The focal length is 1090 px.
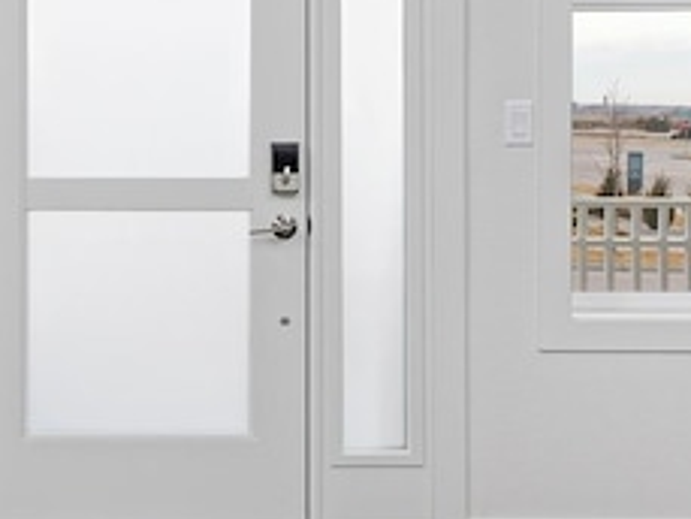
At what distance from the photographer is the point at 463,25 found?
297 cm

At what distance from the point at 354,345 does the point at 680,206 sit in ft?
3.99

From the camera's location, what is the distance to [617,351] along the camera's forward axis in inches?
126

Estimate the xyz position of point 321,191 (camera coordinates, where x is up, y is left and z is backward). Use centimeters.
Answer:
(19, 7, -300)

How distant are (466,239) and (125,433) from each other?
3.50 ft

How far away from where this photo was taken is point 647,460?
128 inches

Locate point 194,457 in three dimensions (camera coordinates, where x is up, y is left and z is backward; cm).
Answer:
(-53, 42, -303)

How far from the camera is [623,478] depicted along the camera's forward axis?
325 centimetres

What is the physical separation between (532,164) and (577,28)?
0.55 meters

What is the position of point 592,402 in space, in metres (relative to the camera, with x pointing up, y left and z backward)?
(-0.37, -0.65, -3.20)

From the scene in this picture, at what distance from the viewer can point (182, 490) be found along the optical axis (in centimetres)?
304

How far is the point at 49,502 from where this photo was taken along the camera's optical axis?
9.80 feet

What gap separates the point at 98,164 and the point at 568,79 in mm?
1302

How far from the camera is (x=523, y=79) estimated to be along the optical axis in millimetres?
3038

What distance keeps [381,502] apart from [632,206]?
4.20 feet

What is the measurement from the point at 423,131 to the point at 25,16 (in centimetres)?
113

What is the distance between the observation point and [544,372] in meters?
3.17

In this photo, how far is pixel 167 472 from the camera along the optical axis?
303 cm
